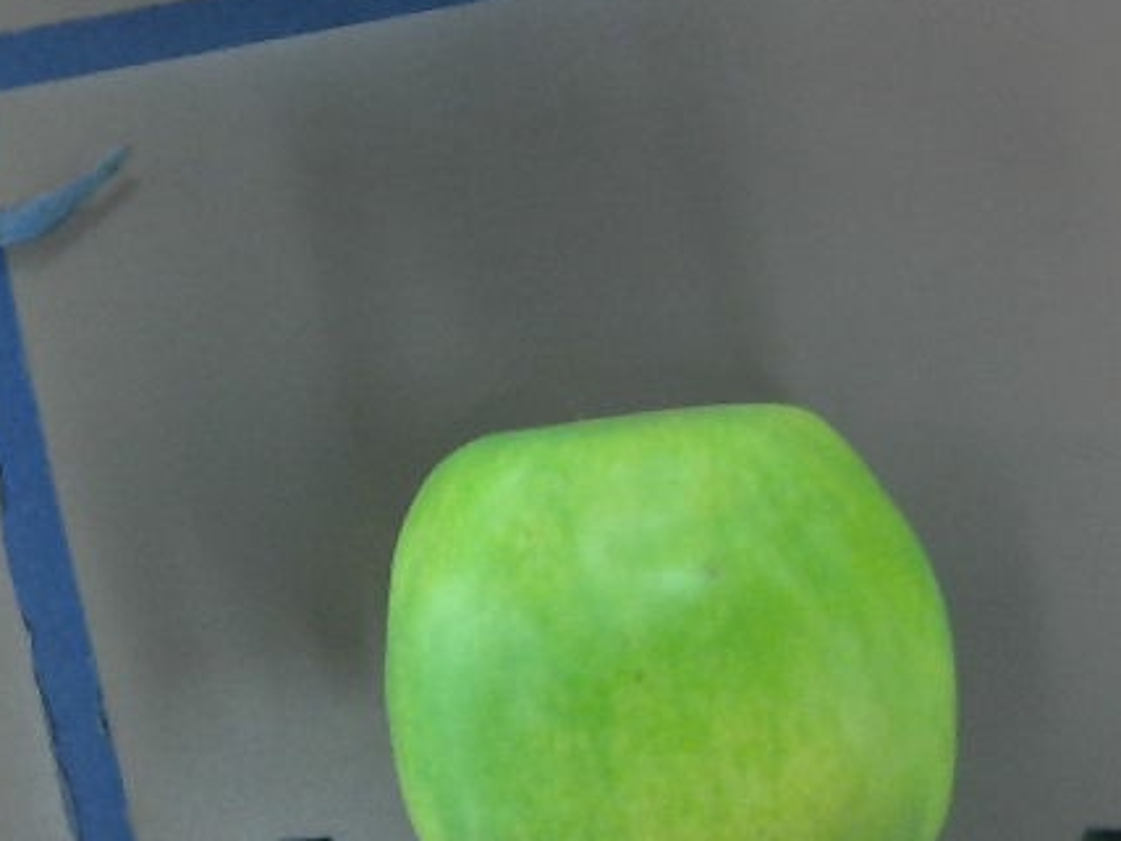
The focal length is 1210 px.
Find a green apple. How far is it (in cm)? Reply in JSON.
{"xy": [674, 682], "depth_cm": 16.2}
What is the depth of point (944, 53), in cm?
22.5
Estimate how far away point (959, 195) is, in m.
0.22
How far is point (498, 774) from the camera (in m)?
0.16
